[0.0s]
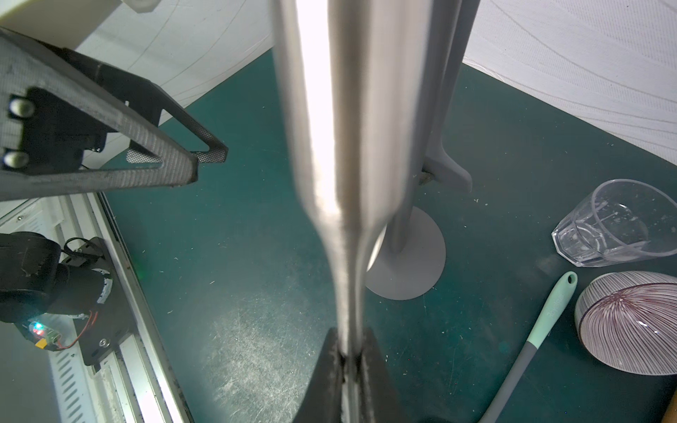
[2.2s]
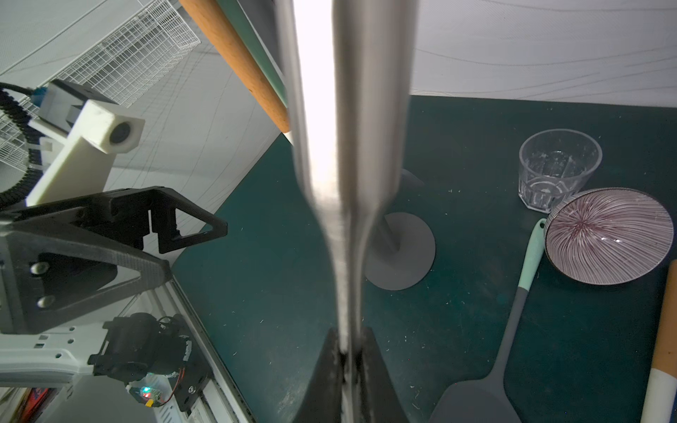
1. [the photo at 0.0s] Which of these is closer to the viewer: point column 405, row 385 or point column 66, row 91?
Point column 66, row 91
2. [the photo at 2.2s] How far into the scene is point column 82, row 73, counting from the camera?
46.3 centimetres
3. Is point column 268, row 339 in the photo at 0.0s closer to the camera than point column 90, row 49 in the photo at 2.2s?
Yes
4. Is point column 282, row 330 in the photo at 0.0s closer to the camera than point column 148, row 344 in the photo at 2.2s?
Yes
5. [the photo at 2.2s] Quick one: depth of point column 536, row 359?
28.4 centimetres
